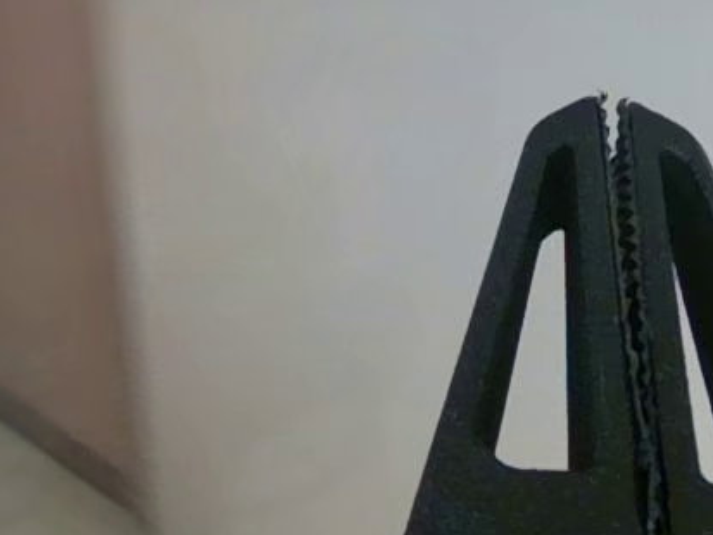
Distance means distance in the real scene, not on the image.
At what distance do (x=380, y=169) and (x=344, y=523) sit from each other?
311 millimetres

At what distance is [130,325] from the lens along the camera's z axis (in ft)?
1.85

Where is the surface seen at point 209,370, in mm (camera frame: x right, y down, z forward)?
(-68, 48, 550)

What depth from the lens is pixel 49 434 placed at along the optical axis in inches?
35.72

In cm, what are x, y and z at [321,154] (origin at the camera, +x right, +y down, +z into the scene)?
(-1.1, -3.7, 36.8)

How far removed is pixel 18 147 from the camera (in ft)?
1.84

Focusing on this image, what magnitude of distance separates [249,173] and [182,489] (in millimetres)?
370

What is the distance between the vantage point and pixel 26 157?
0.56 meters

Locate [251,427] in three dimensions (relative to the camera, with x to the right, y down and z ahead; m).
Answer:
(-0.051, 0.079, 0.576)

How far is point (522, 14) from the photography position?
28.1 cm

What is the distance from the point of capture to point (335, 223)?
39.4 centimetres

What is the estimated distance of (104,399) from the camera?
0.76 meters

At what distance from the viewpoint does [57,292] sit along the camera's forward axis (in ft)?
2.22

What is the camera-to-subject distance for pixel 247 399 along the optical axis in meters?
0.55
